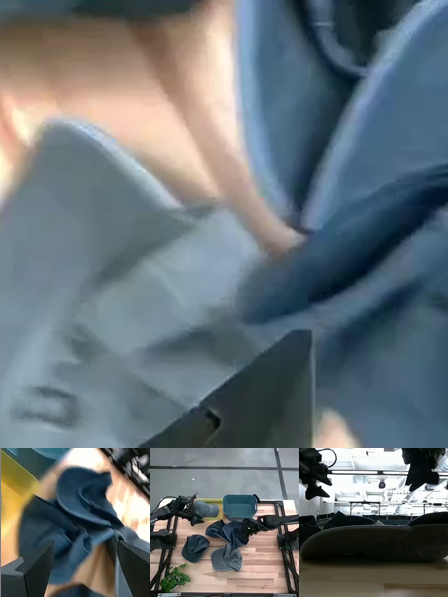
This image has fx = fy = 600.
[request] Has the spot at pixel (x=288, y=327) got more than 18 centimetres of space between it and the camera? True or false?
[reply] True.
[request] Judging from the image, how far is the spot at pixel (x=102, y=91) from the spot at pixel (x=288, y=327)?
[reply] 19.8 centimetres.
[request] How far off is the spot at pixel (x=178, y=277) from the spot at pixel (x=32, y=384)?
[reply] 12.2 centimetres.
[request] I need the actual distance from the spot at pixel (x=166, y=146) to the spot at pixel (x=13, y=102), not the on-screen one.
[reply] 10.8 centimetres.
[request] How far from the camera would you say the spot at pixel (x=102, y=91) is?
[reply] 36.4 centimetres.
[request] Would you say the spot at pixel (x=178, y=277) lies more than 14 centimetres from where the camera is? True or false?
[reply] True.
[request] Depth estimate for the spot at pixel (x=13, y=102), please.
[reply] 38.9 centimetres.
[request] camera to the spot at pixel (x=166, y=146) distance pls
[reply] 34.0 centimetres.
